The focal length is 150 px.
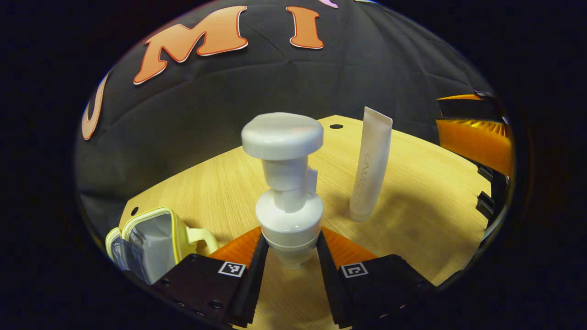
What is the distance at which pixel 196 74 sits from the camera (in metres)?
0.277

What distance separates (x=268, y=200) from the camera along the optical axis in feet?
0.327

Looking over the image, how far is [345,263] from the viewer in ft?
0.235

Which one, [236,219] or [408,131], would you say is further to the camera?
[408,131]

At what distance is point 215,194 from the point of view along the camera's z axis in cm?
28.7

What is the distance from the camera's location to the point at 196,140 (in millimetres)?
418

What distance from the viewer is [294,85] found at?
1.564 ft

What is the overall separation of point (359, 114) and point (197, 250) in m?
0.730

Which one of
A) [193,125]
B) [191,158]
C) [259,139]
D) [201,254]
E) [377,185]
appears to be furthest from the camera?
[191,158]

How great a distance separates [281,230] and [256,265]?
0.033m

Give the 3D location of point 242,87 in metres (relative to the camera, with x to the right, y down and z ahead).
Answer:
(-0.167, -0.303, 0.399)

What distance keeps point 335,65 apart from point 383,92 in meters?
0.246

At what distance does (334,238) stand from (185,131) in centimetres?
51.7

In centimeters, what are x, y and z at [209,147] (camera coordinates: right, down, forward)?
(-30.0, -8.5, 46.3)

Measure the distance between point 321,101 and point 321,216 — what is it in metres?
0.570

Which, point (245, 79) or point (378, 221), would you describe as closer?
point (378, 221)

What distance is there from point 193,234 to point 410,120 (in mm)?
918

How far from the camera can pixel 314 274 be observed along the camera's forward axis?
13.0cm

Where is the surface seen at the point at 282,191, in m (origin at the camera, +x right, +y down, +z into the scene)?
(-0.006, 0.015, 0.080)

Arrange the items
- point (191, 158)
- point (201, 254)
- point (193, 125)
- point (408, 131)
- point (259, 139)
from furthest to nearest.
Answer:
point (408, 131), point (191, 158), point (193, 125), point (201, 254), point (259, 139)

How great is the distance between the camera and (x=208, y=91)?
13.50 inches

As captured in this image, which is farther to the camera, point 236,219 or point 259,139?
point 236,219

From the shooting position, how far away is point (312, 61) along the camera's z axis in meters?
0.401
